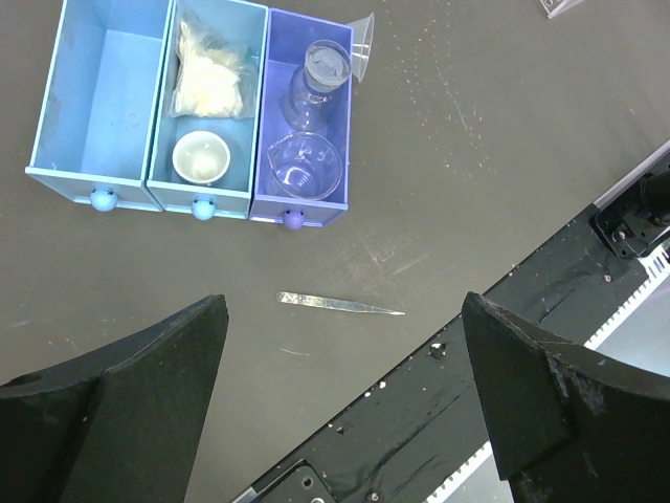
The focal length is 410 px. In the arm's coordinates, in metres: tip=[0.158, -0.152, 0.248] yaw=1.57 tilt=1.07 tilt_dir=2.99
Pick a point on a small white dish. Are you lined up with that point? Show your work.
Small white dish: pixel (201, 156)
Where the gripper would land if lowered straight down: (279, 319)
Gap right in the image: about -0.072 m
Gap up in the image: about 0.133 m
Image right, in the arm's axes = (cos(yaw), sin(yaw)) = (cos(1.57), sin(1.57)) = (0.001, 1.000)
Image up, in the arm's axes = (-sin(yaw), cos(yaw)) = (-1.000, 0.001)
Move = gap right * image right + gap up * image up = -0.072 * (0.001, 1.000) + 0.133 * (-1.000, 0.001) = (-0.133, -0.072) m
New position = tip + move = (0.158, -0.152) + (-0.133, -0.072) = (0.025, -0.224) m
Length of the move = sqrt((-0.133)^2 + (-0.072)^2) = 0.151 m
Lined up (within 0.02 m)? 0.151 >= 0.02, so no
